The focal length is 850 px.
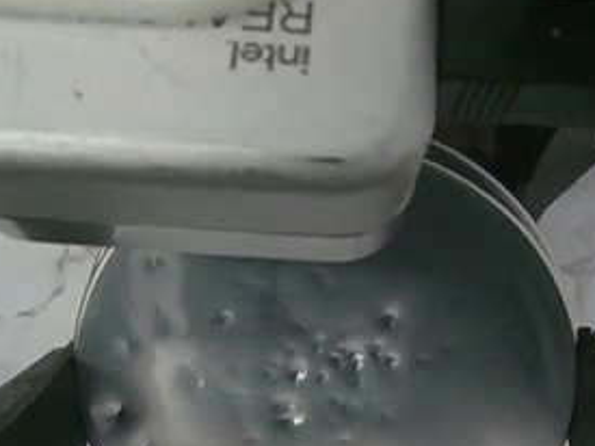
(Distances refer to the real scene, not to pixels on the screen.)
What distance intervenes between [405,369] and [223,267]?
3.4 cm

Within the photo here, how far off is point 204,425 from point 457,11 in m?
0.100

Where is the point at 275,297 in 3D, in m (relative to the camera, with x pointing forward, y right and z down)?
(0.136, -0.003, 0.012)

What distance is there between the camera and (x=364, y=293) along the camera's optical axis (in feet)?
0.442

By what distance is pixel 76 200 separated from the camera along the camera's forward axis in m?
0.065

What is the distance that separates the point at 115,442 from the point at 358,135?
0.105 m

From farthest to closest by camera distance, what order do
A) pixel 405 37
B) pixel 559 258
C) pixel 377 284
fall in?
1. pixel 559 258
2. pixel 377 284
3. pixel 405 37

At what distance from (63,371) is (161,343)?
16mm

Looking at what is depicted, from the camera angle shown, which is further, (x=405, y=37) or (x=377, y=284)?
(x=377, y=284)

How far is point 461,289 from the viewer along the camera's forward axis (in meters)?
0.134

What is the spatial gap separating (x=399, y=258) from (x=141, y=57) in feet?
0.270

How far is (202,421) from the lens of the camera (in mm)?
142

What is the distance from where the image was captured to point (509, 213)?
0.133m

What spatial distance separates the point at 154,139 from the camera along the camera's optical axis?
0.184ft

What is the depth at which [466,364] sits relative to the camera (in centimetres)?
13.7

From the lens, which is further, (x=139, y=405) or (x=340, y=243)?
(x=139, y=405)

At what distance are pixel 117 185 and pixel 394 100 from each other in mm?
20

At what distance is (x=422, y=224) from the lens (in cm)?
13.2

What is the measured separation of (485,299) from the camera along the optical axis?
0.134 m

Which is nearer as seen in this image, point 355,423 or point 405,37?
point 405,37

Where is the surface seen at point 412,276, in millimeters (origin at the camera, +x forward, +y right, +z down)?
(134, 18, 8)

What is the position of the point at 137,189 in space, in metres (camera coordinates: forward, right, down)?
(0.061, -0.011, -0.002)

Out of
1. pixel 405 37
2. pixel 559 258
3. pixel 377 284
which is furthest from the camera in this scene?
pixel 559 258
